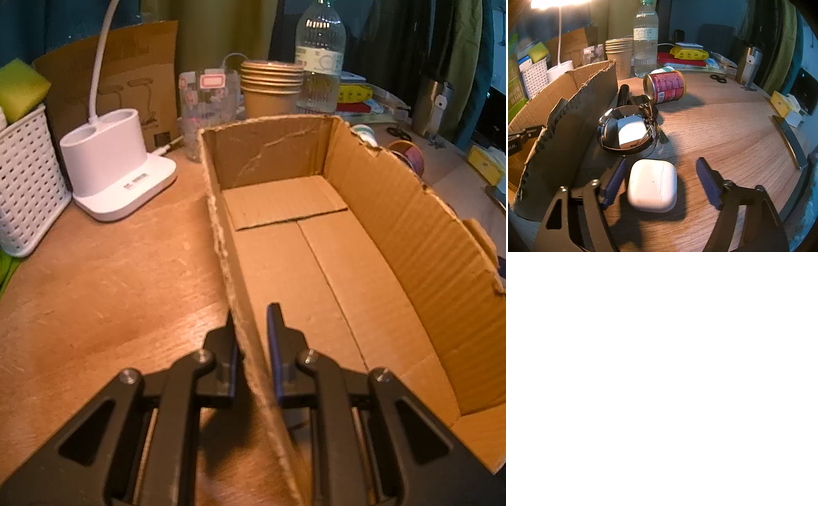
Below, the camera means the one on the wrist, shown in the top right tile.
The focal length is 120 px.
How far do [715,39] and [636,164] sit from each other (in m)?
0.820

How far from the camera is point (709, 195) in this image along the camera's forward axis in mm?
73

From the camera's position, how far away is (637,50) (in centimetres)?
25.0

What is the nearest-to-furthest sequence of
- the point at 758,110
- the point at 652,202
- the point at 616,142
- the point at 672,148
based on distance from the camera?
the point at 652,202 < the point at 616,142 < the point at 672,148 < the point at 758,110

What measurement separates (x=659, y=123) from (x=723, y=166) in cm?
10.9

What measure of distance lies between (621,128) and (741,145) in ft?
0.582

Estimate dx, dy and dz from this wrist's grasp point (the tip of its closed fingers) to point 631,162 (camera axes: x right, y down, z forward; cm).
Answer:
(-3.5, 0.4, 0.1)

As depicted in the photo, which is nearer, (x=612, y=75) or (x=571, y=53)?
(x=612, y=75)

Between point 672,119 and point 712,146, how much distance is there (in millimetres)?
75

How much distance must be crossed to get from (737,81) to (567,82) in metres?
0.540

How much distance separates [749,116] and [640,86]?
0.878 ft

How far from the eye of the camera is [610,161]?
0.420 feet

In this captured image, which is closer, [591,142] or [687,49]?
[591,142]

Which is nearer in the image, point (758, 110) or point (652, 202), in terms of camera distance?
point (652, 202)

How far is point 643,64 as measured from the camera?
281 mm

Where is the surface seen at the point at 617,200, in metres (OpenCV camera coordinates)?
(-0.043, 0.073, 0.097)

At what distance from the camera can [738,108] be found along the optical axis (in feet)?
0.762

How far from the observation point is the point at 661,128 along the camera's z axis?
17.4cm

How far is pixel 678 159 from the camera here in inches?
5.43

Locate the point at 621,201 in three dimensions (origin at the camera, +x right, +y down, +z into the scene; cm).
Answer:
(-3.9, 7.4, 9.7)

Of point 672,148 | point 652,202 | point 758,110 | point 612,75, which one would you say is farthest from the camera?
point 758,110

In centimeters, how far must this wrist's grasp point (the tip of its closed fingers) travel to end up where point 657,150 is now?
1.8

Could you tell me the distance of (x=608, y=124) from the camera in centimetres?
12.6

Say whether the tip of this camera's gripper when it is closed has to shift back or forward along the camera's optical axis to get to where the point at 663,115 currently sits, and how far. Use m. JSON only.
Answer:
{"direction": "forward", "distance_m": 0.066}

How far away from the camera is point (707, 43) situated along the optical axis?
558mm

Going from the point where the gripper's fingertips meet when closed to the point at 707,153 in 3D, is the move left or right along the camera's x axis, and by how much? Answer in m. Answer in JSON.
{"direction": "right", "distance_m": 0.060}

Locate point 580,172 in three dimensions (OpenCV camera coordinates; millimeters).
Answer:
(-95, 54, 111)
